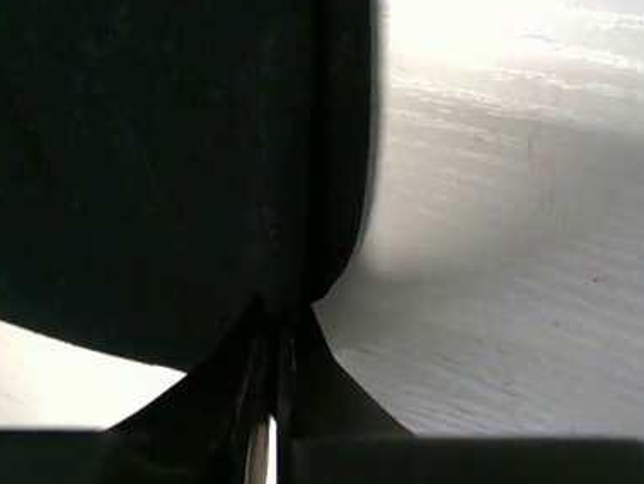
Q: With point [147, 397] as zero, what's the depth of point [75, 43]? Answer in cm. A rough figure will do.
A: About -7 centimetres.
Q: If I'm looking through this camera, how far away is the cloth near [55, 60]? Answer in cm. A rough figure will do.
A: About 14 centimetres.
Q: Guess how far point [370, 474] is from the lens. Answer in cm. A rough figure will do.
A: About 3 centimetres.
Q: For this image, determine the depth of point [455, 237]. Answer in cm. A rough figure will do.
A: About 12 centimetres.
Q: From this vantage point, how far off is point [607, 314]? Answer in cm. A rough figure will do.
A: About 11 centimetres.
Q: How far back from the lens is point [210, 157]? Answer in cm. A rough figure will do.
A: About 13 centimetres.
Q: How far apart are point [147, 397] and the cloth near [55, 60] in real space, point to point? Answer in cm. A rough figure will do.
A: About 11 centimetres.
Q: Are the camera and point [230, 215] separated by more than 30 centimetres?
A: No.
